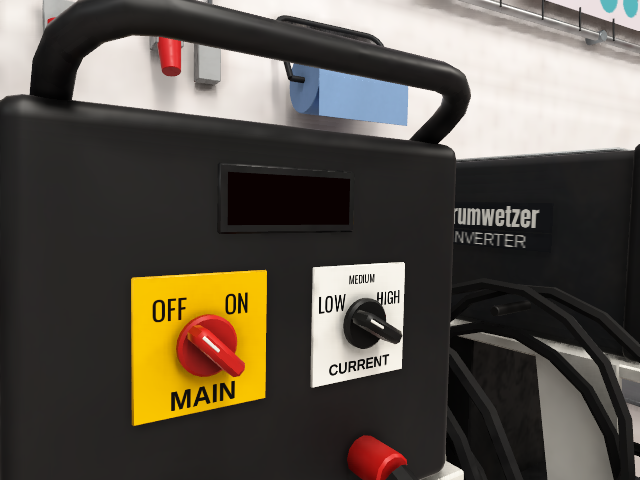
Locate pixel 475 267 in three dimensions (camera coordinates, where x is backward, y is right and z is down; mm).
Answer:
(-928, 282, 50)

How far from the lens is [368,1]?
2125 millimetres

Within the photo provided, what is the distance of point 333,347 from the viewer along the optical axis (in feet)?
1.288

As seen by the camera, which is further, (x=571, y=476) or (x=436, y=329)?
(x=571, y=476)

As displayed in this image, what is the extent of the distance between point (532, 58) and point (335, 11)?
1190 mm

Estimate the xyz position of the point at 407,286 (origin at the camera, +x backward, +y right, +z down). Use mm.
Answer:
(-434, 74, 40)

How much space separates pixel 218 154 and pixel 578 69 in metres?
3.041

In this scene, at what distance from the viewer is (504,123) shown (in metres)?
2.569

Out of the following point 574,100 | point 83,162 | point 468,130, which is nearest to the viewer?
point 83,162

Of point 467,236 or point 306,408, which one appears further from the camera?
point 467,236

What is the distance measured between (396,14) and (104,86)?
4.119 ft

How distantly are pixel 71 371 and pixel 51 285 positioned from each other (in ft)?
0.168

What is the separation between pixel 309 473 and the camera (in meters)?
0.391

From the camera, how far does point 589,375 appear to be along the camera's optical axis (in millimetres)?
735

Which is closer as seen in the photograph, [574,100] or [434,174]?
[434,174]

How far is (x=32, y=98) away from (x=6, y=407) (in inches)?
6.69

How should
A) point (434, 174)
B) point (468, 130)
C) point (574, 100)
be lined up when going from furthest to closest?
1. point (574, 100)
2. point (468, 130)
3. point (434, 174)

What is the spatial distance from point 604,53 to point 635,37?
1.089ft

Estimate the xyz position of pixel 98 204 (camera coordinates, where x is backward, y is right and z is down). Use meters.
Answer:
(-0.295, -0.128, -0.021)

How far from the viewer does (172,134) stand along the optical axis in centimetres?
31.6

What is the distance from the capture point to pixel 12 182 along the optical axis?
0.272 m

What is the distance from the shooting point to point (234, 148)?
33.9 centimetres

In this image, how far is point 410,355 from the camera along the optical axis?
442mm
